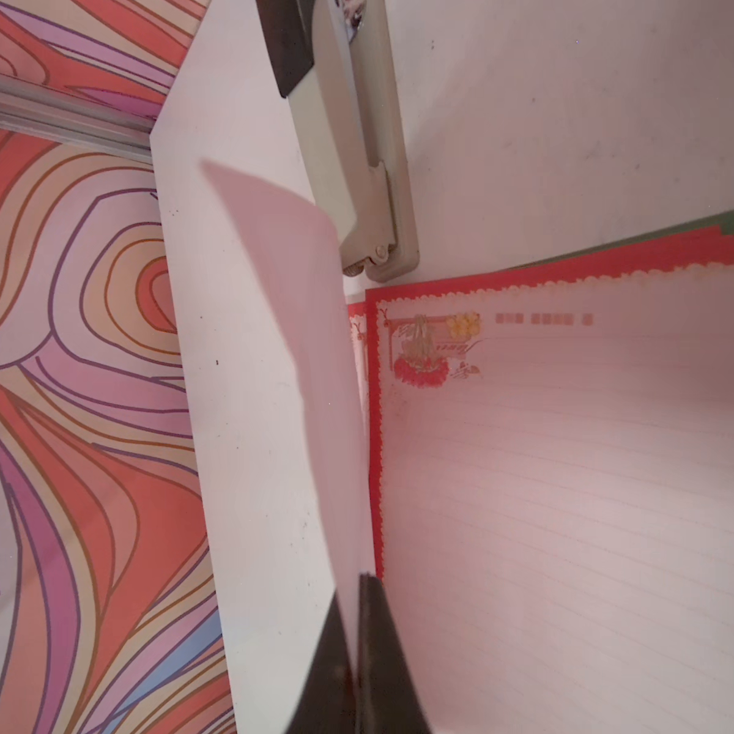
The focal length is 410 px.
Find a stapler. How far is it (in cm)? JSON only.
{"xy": [327, 39], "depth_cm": 19.8}
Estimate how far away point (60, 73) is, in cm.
43.3
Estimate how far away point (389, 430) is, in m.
0.237
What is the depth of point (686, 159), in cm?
13.3
